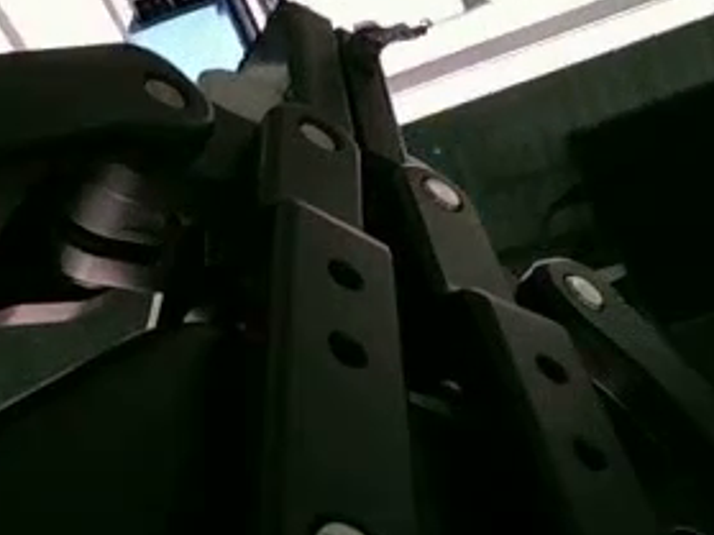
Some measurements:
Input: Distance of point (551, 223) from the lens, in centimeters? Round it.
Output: The range from the camera to point (551, 223) is 144 centimeters.
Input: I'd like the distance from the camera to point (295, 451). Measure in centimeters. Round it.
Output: Point (295, 451) is at a depth of 7 centimeters.
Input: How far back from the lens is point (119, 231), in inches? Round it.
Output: Point (119, 231) appears at a camera distance of 4 inches.
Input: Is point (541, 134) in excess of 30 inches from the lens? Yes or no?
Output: Yes
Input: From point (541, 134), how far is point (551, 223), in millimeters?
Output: Taking depth into account, point (541, 134) and point (551, 223) are 154 millimeters apart.
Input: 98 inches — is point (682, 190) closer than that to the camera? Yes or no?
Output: Yes
